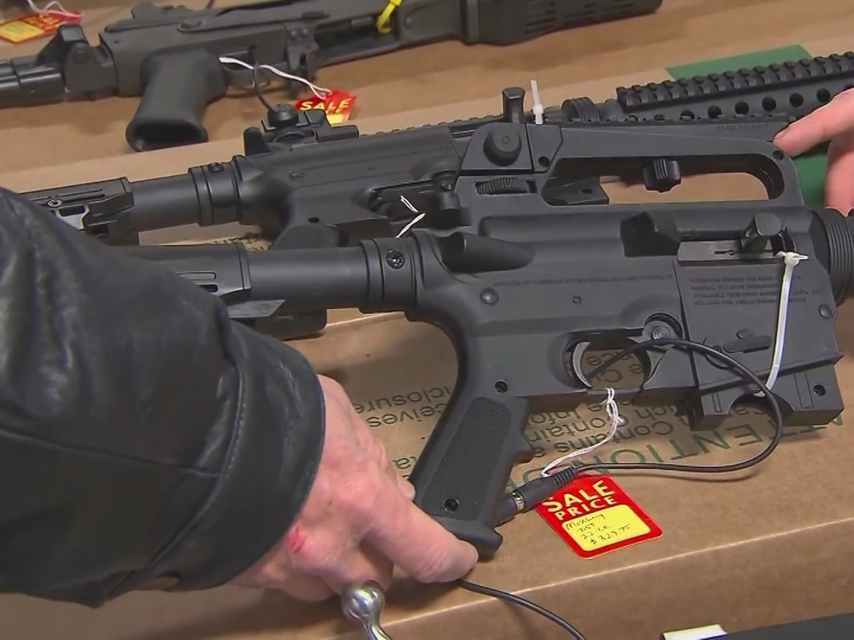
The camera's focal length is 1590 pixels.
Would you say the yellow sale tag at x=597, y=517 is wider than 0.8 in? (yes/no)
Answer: Yes.
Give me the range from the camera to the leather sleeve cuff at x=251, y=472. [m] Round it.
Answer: 0.79 m.
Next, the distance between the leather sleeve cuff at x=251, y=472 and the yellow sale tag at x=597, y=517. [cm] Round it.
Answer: 26 cm.
